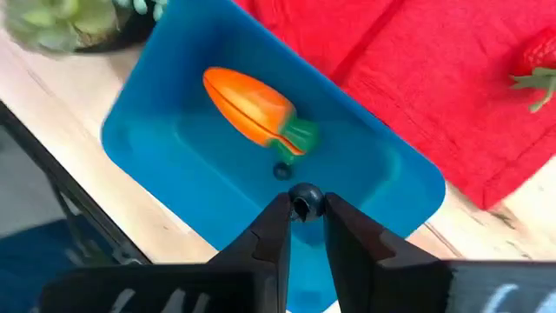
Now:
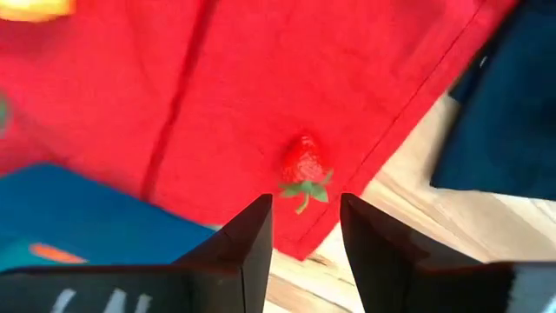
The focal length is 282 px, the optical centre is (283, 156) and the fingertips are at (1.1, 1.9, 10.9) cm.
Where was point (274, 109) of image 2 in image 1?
out of view
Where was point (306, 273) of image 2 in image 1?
[482, 237]
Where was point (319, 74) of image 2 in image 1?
out of view
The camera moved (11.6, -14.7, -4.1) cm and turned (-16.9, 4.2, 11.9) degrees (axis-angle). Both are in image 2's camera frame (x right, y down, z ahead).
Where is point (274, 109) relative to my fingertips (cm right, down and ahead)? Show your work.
Same point in image 1: out of view, so can't triangulate
Estimated depth ≈ 18.7 cm
Right of the camera = (x − centre x) × depth / focal length = (274 − 283) × 18.7 / 282 = -0.6 cm
Down from the camera = (y − centre y) × depth / focal length = (109 − 156) × 18.7 / 282 = -3.1 cm
Offset = (right, down, depth) − fingertips = (-0.6, -3.1, 18.7) − (1.1, 1.9, 10.9) = (-1.7, -5.0, 7.8) cm
Would closing now pinch that exact spot? no
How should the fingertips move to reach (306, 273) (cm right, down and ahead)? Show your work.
Same point in image 1: (482, 237)
Lens distortion: small
With the camera's turn undone = (482, 237) rotated by (16.9, -4.2, -11.9) degrees = (452, 113)
Parallax in y = 113 − 273 = -160 px
Pixels from centre = 113 − 156 = -43 px
Depth = (focal length × move down − pixels from centre × move ahead) / parallax = (282 × (-14.7) − (-43) × (-4.1)) / (-160) = (-4145.4 − 176.3) / (-160) = -4321.7 / (-160) = 27.0 cm
Right of the camera = (x − centre x) × depth / focal length = (306 − 283) × 27.0 / 282 = 2.2 cm
Down from the camera = (y − centre y) × depth / focal length = (273 − 156) × 27.0 / 282 = 11.2 cm
Offset = (right, down, depth) − fingertips = (2.2, 11.2, 27.0) − (1.1, 1.9, 10.9) = (1.1, 9.3, 16.1) cm
Would closing now pinch that exact spot? no
